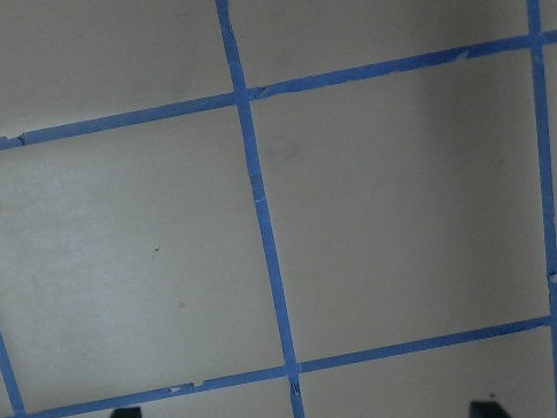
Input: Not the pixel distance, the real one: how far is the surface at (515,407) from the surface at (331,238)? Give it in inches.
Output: Estimated: 9.4in.
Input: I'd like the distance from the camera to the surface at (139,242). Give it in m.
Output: About 0.444m from the camera.
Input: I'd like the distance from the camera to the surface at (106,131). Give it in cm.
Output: It's roughly 42.6cm from the lens.
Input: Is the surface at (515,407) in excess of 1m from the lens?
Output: No.
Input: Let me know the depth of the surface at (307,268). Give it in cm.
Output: The surface at (307,268) sits about 45.7cm away.
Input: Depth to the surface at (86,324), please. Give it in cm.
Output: The camera is 45.4cm from the surface at (86,324).
